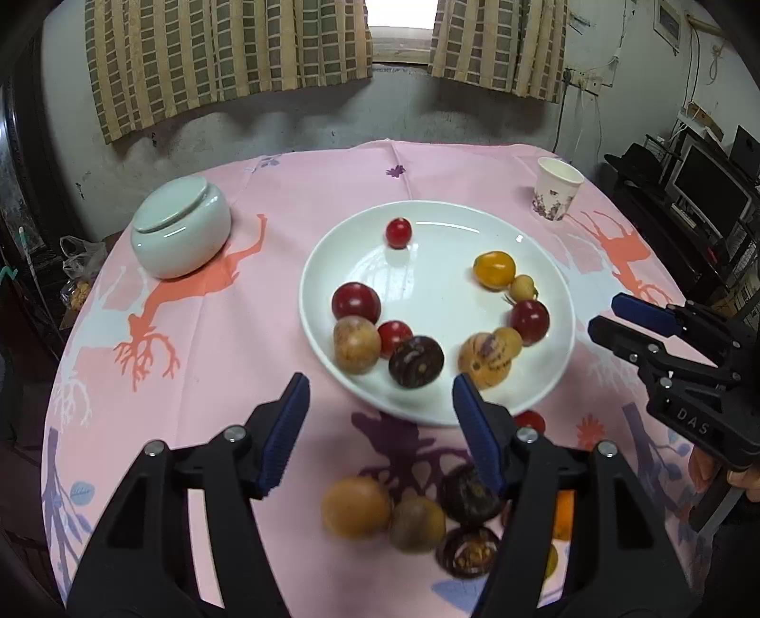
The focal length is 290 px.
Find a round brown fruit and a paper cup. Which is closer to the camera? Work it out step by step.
Round brown fruit: at (355, 335), depth ≈ 19.8 cm
Paper cup: at (558, 183), depth ≈ 31.0 cm
Comparison: 19.8 < 31.0
Answer: round brown fruit
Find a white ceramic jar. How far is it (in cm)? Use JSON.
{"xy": [180, 226], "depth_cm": 25.6}
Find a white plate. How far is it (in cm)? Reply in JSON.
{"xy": [426, 286], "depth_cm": 28.5}
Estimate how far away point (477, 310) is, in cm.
26.9
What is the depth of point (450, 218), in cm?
33.0
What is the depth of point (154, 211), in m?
0.245
